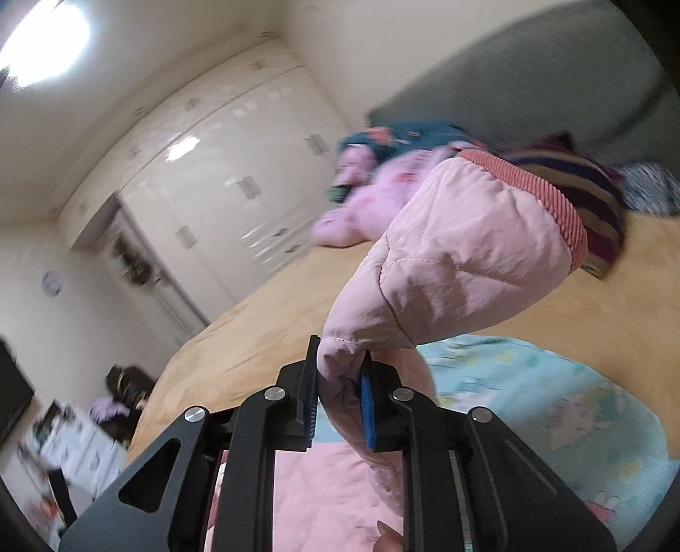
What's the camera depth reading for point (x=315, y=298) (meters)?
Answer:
~1.003 metres
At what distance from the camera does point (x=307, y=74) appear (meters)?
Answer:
~2.115 metres
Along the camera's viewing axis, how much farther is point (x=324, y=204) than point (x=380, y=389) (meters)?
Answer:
~2.470 metres
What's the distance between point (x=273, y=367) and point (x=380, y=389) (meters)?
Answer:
~0.736 metres
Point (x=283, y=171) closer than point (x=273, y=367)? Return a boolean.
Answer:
false
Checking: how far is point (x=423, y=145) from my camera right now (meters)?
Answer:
~0.940 metres
